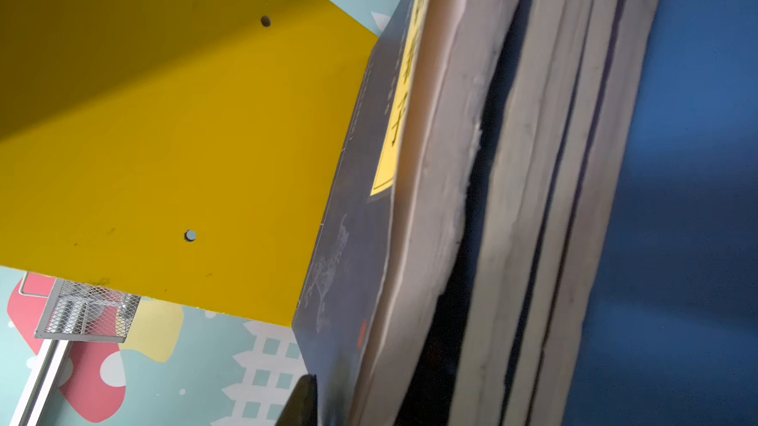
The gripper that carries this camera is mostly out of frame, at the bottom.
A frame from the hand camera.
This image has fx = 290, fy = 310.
(1) Please find the distance between the yellow label and the gripper's fingertips. Answer in mm. Tell me briefly.
Solution: 83 millimeters, roughly.
